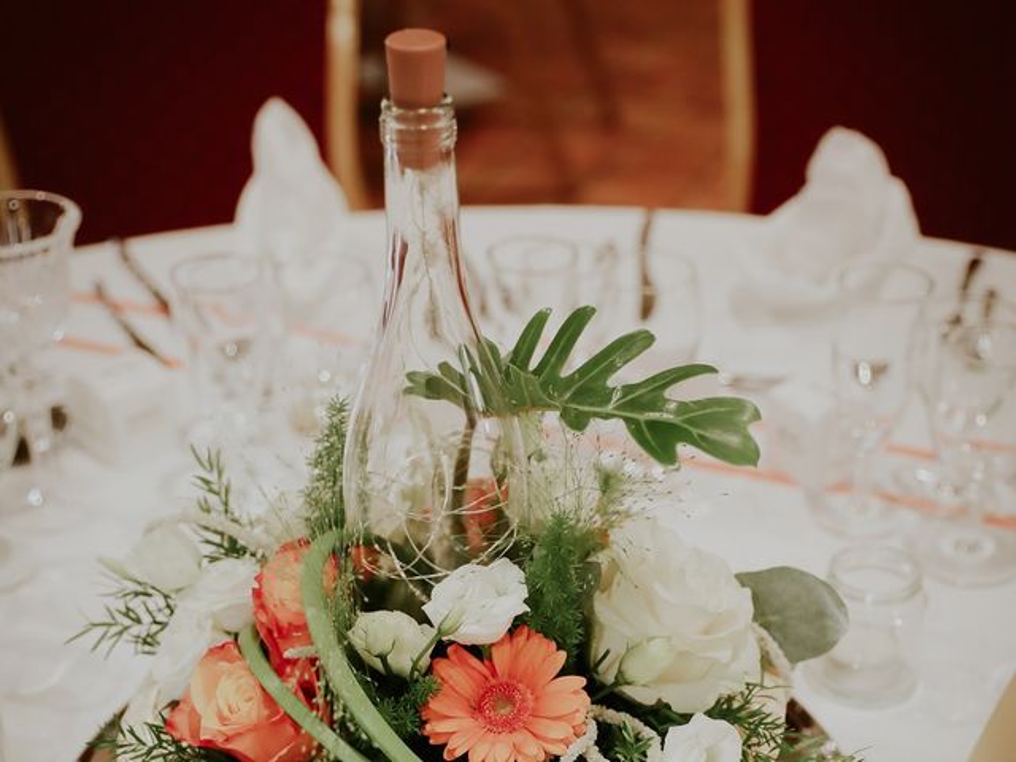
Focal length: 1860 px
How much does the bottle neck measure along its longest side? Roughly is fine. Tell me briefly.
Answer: Approximately 104 millimetres.
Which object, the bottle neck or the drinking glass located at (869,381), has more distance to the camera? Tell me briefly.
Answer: It would be the drinking glass.
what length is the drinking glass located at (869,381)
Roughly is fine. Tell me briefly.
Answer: Roughly 185 millimetres.
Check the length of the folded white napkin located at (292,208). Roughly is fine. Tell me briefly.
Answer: Best guess, 180 millimetres.
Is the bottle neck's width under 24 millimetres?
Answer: no
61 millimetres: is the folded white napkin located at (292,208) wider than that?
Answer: yes
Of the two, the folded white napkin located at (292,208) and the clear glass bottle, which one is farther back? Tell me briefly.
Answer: The farther one is the folded white napkin.
